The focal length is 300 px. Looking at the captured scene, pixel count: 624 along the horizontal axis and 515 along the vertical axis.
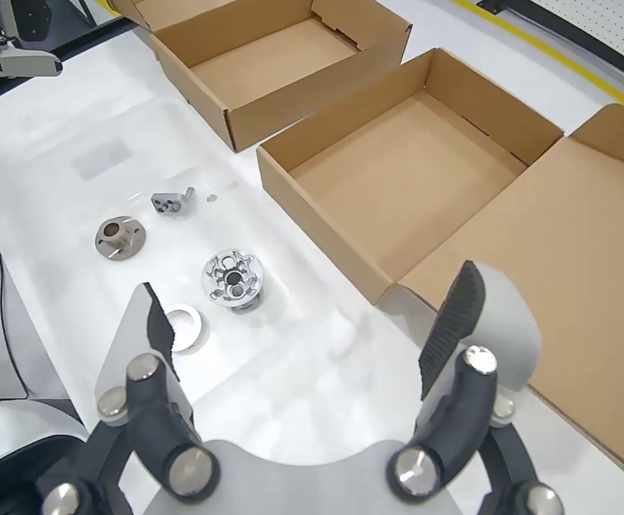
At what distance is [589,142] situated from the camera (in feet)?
1.05

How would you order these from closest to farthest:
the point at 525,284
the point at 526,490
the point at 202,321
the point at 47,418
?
the point at 526,490 → the point at 525,284 → the point at 202,321 → the point at 47,418

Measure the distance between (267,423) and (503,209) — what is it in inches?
11.83

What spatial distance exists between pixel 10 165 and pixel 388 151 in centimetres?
51.0

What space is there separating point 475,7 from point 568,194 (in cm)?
71.8

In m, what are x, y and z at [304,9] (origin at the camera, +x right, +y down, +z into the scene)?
(-0.015, -0.434, 0.508)

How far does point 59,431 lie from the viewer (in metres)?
0.52

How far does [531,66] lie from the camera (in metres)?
0.57

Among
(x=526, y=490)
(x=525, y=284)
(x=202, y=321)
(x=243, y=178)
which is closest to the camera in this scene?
(x=526, y=490)

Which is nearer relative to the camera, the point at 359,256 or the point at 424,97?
the point at 359,256

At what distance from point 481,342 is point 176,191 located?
1.238ft

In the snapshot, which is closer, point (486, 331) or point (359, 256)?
point (486, 331)

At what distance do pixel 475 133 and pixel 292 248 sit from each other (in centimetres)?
31.8

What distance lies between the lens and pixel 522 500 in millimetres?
62

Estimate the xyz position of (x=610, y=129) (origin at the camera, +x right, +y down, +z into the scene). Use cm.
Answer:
(32.9, -13.9, 29.9)

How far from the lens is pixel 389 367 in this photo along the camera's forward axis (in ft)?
0.97

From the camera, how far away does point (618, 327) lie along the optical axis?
225 mm

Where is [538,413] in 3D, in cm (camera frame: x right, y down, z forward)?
(21.9, 15.3, 28.2)

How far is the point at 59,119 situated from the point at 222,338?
1.362 ft

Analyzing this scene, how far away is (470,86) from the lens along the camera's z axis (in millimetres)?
402

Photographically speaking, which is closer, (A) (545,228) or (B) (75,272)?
(A) (545,228)

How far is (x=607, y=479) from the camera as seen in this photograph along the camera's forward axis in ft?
0.84

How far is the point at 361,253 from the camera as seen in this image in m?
0.27
